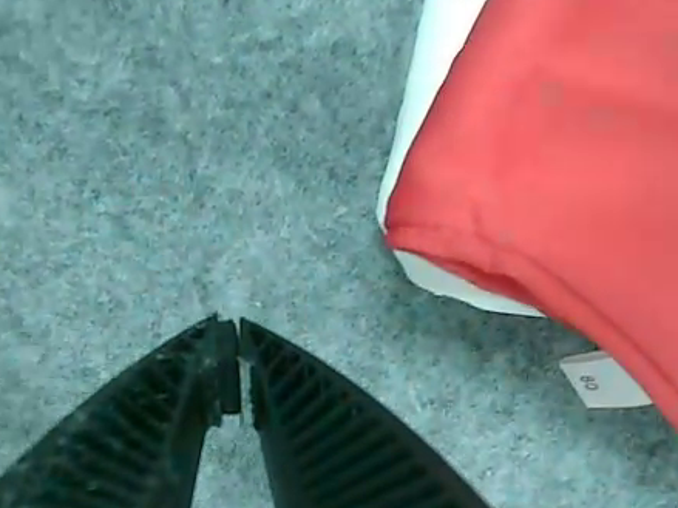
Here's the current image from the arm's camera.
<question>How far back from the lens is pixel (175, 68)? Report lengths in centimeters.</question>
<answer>15.0 centimeters</answer>
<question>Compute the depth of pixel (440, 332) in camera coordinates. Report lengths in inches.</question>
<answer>6.9 inches</answer>
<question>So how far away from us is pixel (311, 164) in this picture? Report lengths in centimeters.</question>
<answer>16.0 centimeters</answer>
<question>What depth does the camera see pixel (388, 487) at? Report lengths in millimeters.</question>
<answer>93 millimeters</answer>
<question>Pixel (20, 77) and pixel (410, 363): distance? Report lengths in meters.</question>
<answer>0.111 meters</answer>
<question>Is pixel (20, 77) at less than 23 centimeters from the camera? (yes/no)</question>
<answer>Yes</answer>
